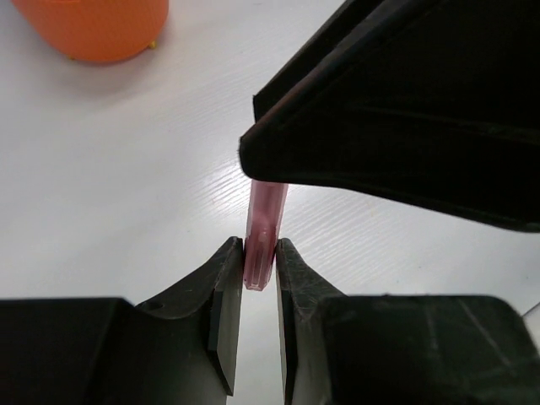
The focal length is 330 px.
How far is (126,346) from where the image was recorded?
0.033 metres

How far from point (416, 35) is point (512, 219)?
0.159 ft

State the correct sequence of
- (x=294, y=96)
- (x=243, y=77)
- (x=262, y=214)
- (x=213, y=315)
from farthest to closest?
(x=243, y=77) > (x=262, y=214) > (x=294, y=96) > (x=213, y=315)

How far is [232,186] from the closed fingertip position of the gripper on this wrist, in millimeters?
193

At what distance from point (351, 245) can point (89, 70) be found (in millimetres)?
336

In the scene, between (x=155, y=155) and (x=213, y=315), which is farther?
(x=155, y=155)

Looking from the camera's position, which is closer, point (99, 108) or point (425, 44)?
point (425, 44)

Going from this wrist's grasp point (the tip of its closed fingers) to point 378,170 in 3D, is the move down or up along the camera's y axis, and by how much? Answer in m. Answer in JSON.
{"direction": "up", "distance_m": 0.026}

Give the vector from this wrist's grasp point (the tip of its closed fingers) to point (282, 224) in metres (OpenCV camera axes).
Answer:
(0.016, 0.001, 0.181)

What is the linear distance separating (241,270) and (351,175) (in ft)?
0.141

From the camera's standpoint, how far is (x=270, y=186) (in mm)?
121

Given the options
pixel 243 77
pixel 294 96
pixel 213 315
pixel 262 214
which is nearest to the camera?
pixel 213 315

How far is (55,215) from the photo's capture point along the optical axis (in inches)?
12.30

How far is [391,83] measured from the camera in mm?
73

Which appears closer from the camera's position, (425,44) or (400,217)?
(425,44)

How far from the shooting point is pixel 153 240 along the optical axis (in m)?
0.315

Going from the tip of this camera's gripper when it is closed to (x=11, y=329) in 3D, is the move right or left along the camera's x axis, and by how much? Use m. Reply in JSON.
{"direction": "left", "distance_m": 0.020}

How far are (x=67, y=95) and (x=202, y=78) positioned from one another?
0.142 m

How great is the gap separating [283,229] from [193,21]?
0.267 metres

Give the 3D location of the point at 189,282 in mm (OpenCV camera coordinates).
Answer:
(-23, 21, 92)

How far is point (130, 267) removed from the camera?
0.307m

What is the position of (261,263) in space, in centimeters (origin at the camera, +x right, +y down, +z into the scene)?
(-0.4, 2.4, 13.9)

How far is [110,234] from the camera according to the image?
0.313 metres

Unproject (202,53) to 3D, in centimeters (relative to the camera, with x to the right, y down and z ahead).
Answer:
(-7.9, -17.5, 37.4)

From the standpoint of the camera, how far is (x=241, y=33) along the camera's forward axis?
0.386 metres

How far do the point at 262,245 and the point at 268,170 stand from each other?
1.75 inches

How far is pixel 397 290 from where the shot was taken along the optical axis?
0.324m
